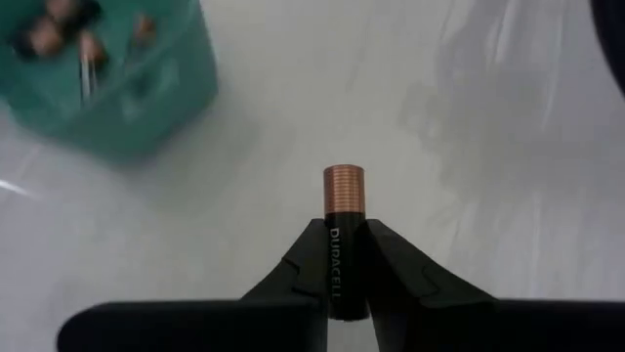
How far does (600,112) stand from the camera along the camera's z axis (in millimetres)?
173

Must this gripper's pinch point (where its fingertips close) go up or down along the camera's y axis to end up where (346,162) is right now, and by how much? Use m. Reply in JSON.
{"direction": "up", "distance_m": 0.028}

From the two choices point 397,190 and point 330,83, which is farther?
point 330,83

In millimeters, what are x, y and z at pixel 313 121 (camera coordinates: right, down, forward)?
(0, -33, 181)

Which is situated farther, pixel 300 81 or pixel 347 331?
pixel 300 81

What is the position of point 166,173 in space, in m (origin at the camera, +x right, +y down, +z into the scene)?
(-0.082, -0.003, 0.174)

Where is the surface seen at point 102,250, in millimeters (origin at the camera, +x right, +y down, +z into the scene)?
(-109, 37, 161)

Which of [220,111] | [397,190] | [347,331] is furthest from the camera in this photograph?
[220,111]

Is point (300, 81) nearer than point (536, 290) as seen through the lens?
No

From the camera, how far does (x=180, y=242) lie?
0.160m

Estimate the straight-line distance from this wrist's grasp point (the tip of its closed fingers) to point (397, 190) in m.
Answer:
0.065

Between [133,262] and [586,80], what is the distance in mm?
268

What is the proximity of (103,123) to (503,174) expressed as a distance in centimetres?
19.6

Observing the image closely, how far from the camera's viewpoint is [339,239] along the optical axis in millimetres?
95

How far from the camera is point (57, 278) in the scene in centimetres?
15.7

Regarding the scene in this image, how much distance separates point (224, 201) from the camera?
167 mm

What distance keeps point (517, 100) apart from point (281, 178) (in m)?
0.140

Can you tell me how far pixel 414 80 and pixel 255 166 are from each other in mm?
106

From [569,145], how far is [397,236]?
141mm

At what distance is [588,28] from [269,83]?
7.85 inches

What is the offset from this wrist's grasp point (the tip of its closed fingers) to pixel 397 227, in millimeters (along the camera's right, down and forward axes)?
(31, 5, 48)

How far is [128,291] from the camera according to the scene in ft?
0.502

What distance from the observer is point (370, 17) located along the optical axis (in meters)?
0.206

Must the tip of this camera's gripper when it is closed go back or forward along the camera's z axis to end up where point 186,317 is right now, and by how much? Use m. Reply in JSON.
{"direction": "back", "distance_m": 0.074}

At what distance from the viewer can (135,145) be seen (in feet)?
0.550

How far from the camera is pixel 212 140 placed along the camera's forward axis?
0.590 ft

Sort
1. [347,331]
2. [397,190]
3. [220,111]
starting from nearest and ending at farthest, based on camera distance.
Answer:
[347,331] → [397,190] → [220,111]
